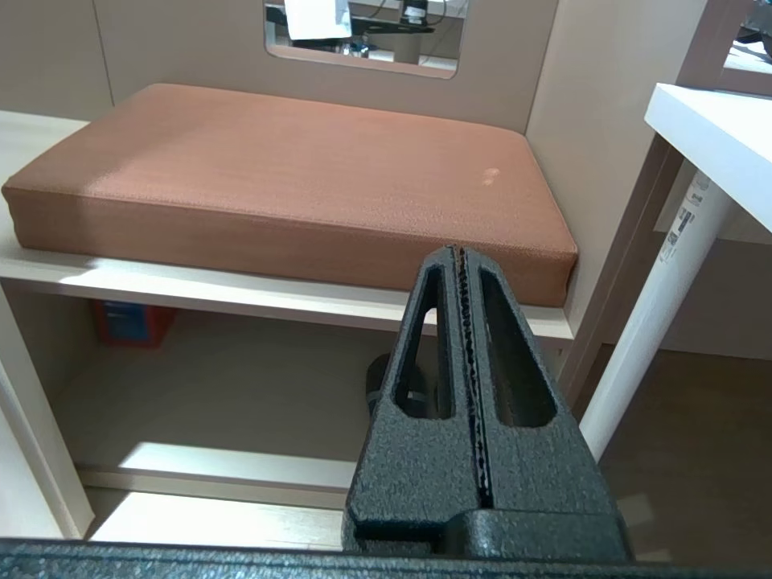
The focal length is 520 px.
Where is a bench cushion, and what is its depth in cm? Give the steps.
Position in the image: (277, 168)
Endpoints: (35, 158), (564, 219)
Size in pixels = sqrt((564 - 35)^2 + (219 - 158)^2) = 533 px
Actual size: about 67.8 cm
Distance = focal length * actual size / size in pixels = 520 * 67.8 / 533 = 66.1 cm
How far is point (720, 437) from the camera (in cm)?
109.4
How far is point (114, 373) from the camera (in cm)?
94.5
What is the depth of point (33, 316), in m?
0.783
